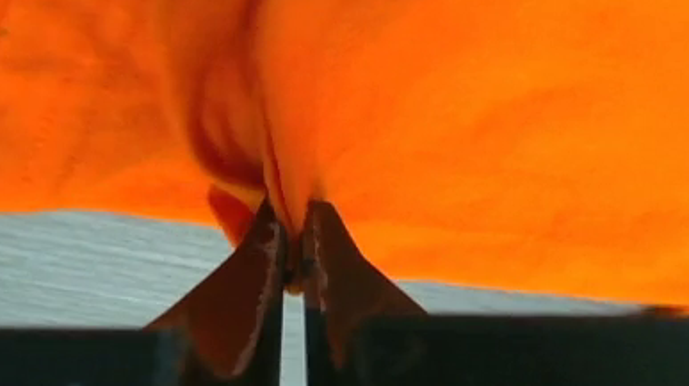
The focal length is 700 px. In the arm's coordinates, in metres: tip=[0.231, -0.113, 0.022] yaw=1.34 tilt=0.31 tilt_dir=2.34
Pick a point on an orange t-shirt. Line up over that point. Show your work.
Orange t-shirt: pixel (527, 20)
Where the gripper would land: (294, 195)
Error right in the picture ≈ 0.047 m
Error up in the picture ≈ 0.040 m
Picture right, in the arm's axes = (cos(yaw), sin(yaw)) = (cos(1.34), sin(1.34)) = (0.229, 0.973)
Picture up, in the arm's axes = (-sin(yaw), cos(yaw)) = (-0.973, 0.229)
Move = error right × picture right + error up × picture up = 0.047 × (0.229, 0.973) + 0.040 × (-0.973, 0.229) = (-0.028, 0.055) m
Goal = tip + move = (0.231, -0.113) + (-0.028, 0.055) = (0.203, -0.058) m
Length of the move = √((-0.028)² + 0.055²) = 0.062 m
Lined up before the move (within 0.02 m)? 0.062 ≥ 0.02, so no
